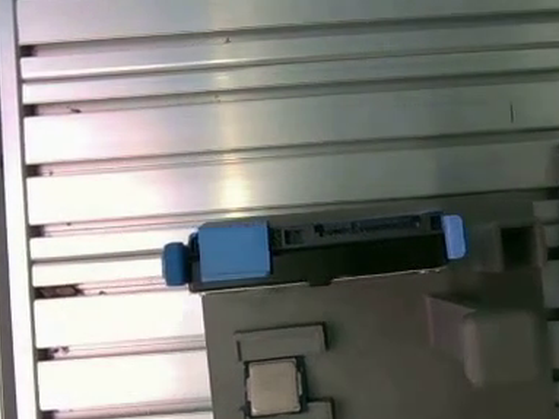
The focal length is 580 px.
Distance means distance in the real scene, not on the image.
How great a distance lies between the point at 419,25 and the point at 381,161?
0.313ft

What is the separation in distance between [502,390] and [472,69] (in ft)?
0.694

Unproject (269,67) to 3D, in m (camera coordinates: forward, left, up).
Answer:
(0.391, 0.006, 0.093)

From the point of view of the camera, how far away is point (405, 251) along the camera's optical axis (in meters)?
0.219

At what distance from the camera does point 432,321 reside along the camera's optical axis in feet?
1.168

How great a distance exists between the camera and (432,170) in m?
0.375

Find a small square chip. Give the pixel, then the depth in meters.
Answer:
(270, 386), 0.355 meters

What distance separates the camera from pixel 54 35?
0.405m

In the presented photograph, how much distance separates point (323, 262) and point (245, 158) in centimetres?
17.8

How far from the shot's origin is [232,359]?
14.44 inches

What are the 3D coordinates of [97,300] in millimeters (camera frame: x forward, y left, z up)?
(387, 117, -59)

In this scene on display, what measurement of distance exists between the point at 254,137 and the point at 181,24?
0.091 m

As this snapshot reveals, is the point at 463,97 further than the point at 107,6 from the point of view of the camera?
No

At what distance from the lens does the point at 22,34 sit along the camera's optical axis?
1.334ft

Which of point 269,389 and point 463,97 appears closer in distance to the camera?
point 269,389

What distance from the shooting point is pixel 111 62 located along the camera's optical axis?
0.401 metres

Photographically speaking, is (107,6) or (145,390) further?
(107,6)

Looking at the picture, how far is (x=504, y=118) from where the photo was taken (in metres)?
0.374
